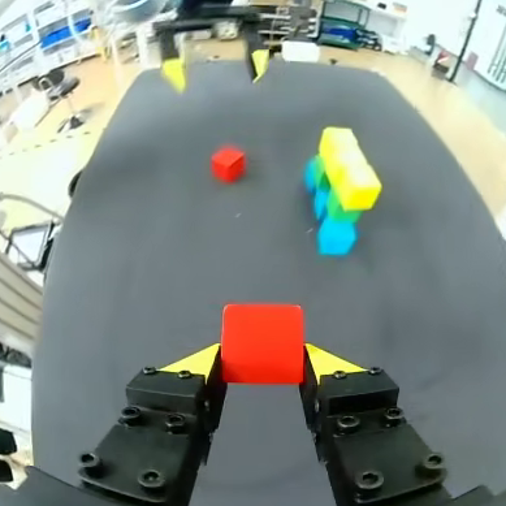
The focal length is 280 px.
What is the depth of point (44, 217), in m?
1.137
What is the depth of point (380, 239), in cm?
31.8
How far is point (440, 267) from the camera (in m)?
0.304
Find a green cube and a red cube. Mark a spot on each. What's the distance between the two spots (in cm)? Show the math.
Green cube: pixel (337, 212), depth ≈ 27.4 cm
Red cube: pixel (228, 160), depth ≈ 33.1 cm
Gap across the image ≈ 14.2 cm
Depth gap = 33.1 - 27.4 = 5.7 cm
Distance = √(gap across the image² + depth gap²) = √(14.2² + 5.7²) = 15.3 cm
